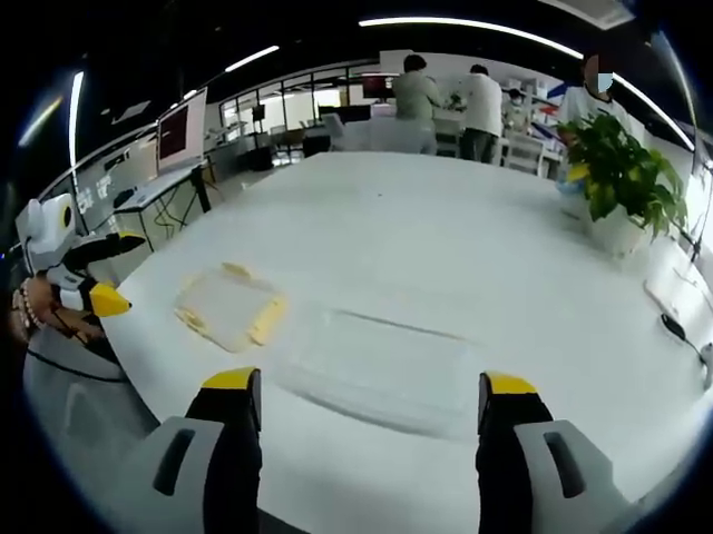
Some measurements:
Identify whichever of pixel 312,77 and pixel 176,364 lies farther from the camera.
pixel 312,77
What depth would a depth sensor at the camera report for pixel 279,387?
about 0.195m
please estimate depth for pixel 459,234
about 0.398m
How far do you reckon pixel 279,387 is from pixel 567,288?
about 0.415m
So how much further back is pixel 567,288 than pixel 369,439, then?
about 0.114m
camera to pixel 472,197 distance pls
about 0.546m
